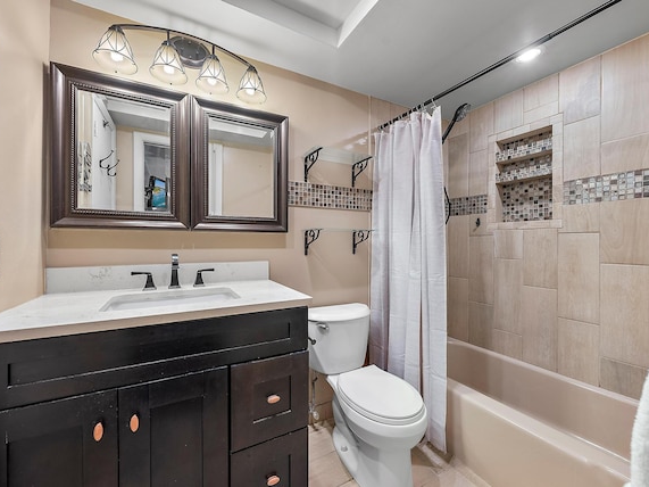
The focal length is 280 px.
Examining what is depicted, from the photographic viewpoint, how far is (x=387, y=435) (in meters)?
1.21

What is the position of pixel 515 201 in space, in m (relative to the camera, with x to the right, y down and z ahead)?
(1.41, -0.31, 2.13)

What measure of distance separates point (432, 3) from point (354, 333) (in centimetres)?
165

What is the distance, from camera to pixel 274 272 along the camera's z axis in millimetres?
1705

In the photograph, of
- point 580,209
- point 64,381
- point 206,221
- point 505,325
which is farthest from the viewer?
point 505,325

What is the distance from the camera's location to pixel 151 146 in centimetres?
134

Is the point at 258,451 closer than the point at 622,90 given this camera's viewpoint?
Yes

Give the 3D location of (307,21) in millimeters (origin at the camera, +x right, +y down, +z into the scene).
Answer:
(-94, -1156, 1442)

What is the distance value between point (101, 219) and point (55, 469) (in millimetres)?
936

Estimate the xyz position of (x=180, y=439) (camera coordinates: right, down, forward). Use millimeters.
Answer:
(-498, 672, 928)

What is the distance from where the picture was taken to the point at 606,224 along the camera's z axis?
1.63m

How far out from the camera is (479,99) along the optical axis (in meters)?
2.13

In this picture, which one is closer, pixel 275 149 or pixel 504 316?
pixel 275 149

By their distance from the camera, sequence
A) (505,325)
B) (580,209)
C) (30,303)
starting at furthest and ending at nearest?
1. (505,325)
2. (580,209)
3. (30,303)

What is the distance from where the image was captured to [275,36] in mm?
1442

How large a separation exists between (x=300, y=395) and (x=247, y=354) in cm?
31

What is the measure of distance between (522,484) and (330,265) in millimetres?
1411

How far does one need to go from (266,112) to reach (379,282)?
4.25 feet

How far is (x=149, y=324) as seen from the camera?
2.90 ft

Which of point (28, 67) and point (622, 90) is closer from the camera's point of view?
point (28, 67)

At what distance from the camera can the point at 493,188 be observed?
2.14m

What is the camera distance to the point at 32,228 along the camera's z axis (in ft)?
3.48

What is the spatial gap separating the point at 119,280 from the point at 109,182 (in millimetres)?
469
